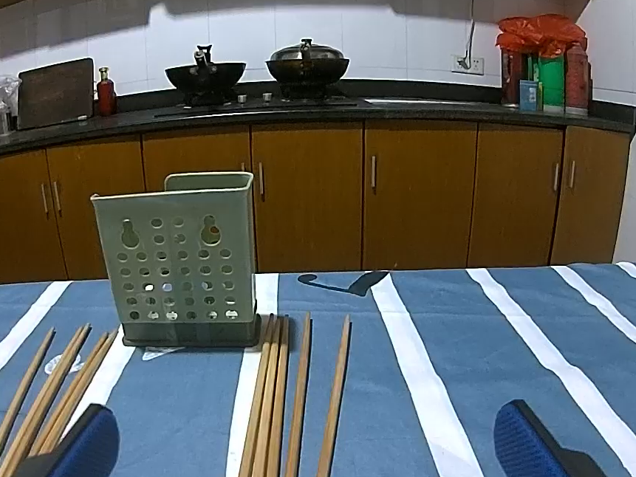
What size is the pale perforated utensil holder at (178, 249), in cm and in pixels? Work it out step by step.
Physical size ≈ 15.6 cm
Opposite edges: (171, 175), (178, 345)
Apparent size = √((178 − 171)² + (345 − 175)²) = 170 px
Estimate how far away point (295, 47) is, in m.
1.55
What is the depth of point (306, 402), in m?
0.33
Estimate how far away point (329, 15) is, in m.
1.78
